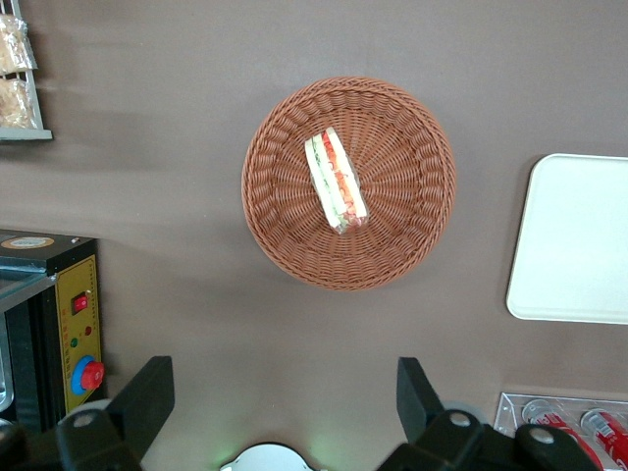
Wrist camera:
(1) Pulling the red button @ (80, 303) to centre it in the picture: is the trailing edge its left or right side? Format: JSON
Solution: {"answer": "left"}
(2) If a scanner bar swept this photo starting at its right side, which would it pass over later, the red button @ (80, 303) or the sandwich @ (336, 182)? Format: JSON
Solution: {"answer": "the red button"}
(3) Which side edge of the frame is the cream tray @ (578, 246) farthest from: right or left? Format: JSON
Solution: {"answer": "left"}
